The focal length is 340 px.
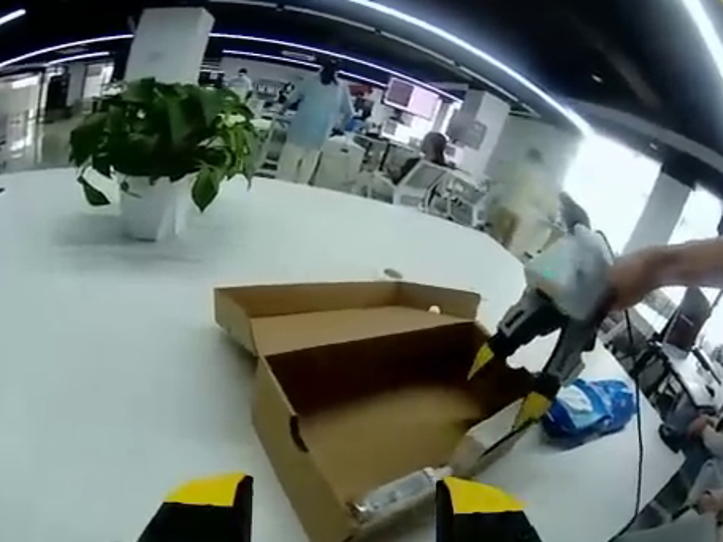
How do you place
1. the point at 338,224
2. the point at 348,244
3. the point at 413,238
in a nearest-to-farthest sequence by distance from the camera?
the point at 348,244, the point at 338,224, the point at 413,238

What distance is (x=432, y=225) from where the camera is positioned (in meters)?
1.144

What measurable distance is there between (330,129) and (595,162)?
3949 mm

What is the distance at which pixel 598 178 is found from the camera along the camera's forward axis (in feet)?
12.686

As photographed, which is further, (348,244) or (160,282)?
(348,244)

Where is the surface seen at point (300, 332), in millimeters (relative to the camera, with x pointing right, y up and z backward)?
(-61, -60, -325)

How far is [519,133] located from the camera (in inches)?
199.46

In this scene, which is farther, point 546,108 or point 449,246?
point 546,108

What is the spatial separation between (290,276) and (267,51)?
6691 millimetres

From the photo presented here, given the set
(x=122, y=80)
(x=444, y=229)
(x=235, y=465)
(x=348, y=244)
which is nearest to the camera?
(x=235, y=465)

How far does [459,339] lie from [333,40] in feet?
19.473

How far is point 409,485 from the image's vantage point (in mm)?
239

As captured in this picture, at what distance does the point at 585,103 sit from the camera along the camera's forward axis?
133.95 inches

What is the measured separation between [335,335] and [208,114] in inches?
14.14

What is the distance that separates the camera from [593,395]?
451mm

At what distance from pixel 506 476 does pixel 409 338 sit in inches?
8.02

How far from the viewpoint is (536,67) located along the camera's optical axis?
341.1 cm

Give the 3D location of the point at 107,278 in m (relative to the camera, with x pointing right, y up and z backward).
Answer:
(-0.377, 0.005, -0.394)

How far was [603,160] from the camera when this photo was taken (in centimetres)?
378.3

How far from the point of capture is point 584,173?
13.361 feet

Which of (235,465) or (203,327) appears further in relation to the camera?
(203,327)

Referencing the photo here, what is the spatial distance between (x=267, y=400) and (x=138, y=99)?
473 millimetres

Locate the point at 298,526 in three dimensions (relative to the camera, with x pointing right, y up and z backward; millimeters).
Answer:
(-48, -201, -204)
